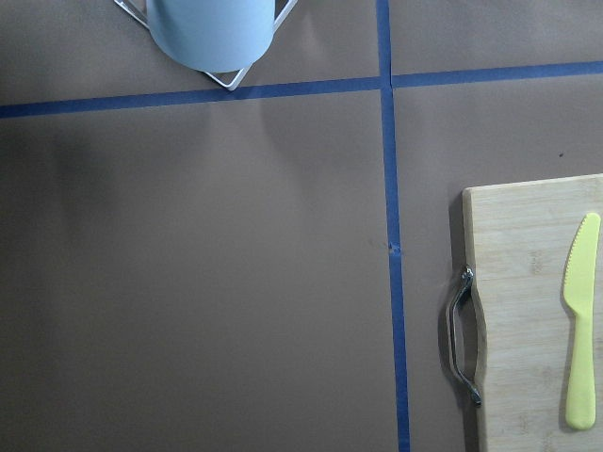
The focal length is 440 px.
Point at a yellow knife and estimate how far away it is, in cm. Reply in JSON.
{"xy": [578, 284], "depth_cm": 34.2}
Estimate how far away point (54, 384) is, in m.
0.367
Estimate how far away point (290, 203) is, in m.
0.355
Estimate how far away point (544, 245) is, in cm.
34.1
